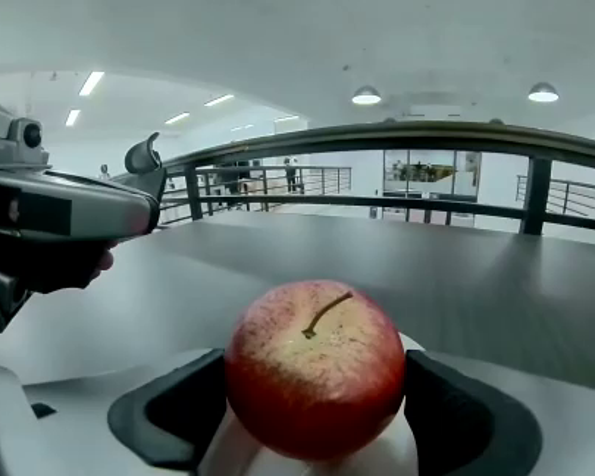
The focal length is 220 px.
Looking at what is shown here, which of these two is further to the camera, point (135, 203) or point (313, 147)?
point (313, 147)

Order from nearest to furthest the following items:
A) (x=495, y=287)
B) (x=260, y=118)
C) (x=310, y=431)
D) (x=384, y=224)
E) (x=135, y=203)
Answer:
(x=310, y=431) → (x=135, y=203) → (x=495, y=287) → (x=384, y=224) → (x=260, y=118)

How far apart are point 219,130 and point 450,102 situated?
21.109ft

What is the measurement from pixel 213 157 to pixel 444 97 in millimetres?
6090

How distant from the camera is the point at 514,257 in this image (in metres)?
0.295

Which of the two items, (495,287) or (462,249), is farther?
(462,249)

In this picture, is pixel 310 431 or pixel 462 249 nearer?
pixel 310 431

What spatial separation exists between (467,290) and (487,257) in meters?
0.137

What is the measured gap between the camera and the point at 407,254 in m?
0.357

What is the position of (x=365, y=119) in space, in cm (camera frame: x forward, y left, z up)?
(546.2, -180.3, 325.5)

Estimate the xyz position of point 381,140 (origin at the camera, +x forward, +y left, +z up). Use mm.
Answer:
(599, -246, 293)

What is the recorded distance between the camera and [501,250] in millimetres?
329

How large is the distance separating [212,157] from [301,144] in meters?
0.459

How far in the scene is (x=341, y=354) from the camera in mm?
78

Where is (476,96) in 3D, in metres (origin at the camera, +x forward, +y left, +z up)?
(3.912, -4.350, 3.570)

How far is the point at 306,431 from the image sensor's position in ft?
0.212

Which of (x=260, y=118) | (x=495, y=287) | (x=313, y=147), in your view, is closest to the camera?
(x=495, y=287)

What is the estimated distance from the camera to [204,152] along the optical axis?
965mm

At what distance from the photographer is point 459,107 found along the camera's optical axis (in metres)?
4.292

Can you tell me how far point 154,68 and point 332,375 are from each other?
149.80 inches

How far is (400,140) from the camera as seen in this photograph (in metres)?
0.569

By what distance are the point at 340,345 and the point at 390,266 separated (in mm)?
277

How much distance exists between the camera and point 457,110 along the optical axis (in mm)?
4339
